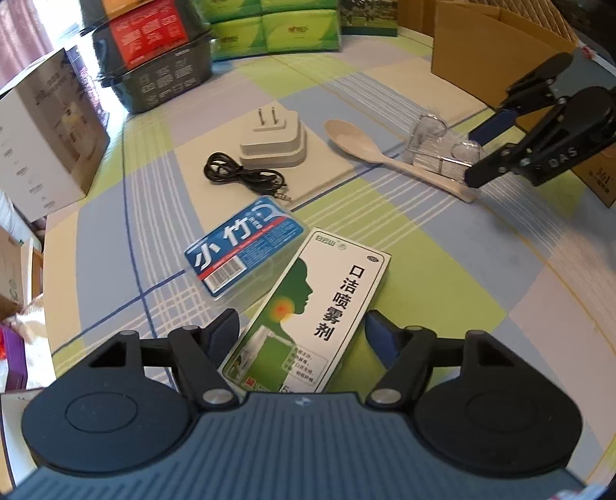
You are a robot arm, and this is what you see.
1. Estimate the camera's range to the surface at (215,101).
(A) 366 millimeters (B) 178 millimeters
A
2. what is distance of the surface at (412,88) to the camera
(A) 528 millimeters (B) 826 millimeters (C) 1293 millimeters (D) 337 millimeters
D
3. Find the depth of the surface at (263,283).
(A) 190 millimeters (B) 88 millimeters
A
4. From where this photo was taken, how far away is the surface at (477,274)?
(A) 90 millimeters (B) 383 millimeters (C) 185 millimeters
C
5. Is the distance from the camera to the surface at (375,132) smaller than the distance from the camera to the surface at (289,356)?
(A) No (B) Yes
A
